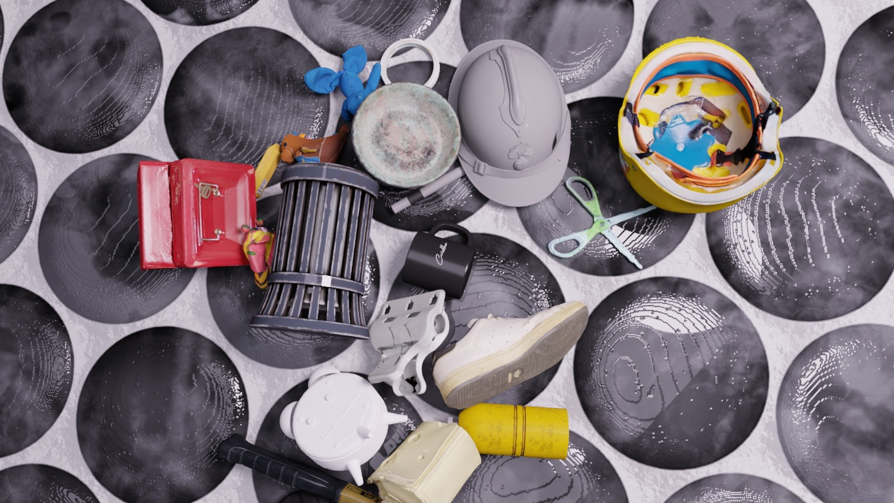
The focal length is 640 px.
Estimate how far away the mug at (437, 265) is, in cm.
93.6
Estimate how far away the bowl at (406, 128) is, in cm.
93.4
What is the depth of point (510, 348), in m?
0.868
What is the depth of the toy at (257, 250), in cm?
94.5
